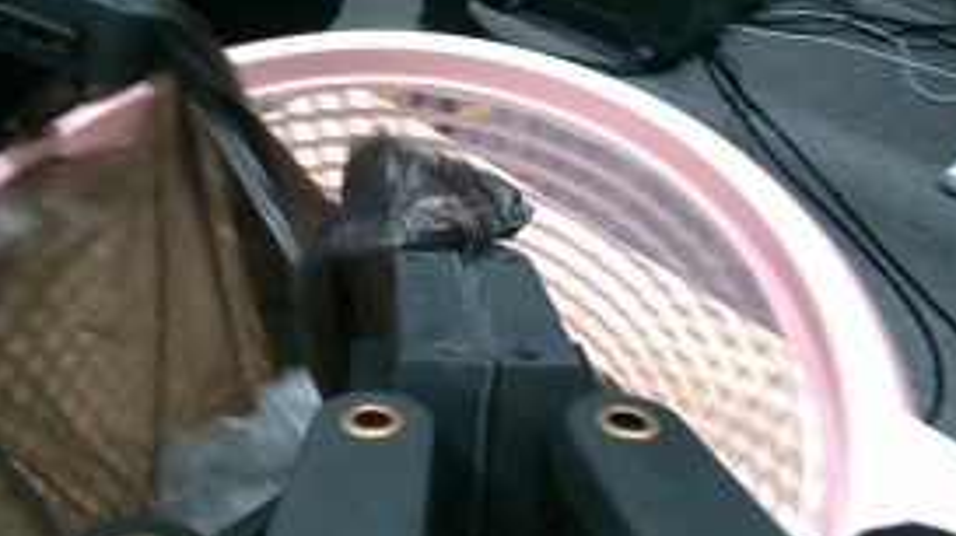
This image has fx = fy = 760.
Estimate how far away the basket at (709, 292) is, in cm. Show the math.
True span ≈ 21.6 cm
Opposite edges: (346, 32), (869, 420)
Span in pixels = √((869 - 346)² + (420 - 32)²) = 651 px
Distance = focal length · true span / span in pixels = 760 · 21.6 / 651 = 25.2 cm
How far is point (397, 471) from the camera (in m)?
0.066
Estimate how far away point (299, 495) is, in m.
0.063
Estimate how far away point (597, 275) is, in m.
0.291
